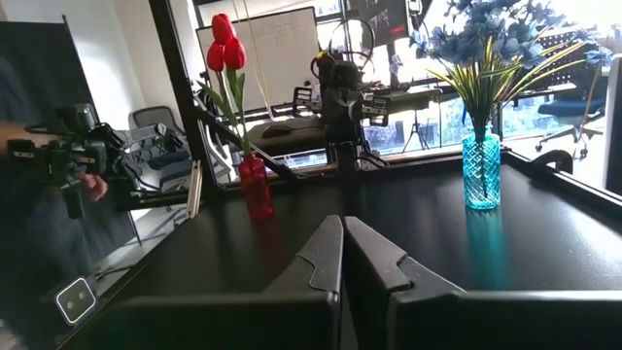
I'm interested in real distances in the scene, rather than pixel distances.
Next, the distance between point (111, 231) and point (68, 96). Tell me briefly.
Around 1054 mm, point to point.
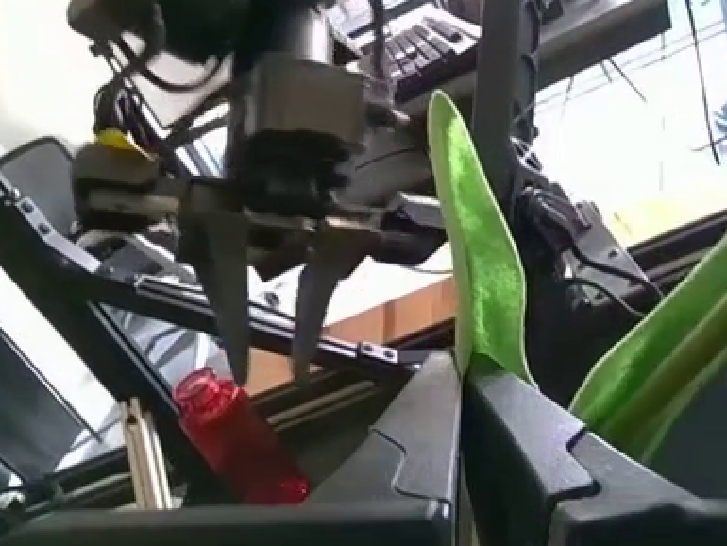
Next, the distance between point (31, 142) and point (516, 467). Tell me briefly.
Around 3734 mm, point to point.
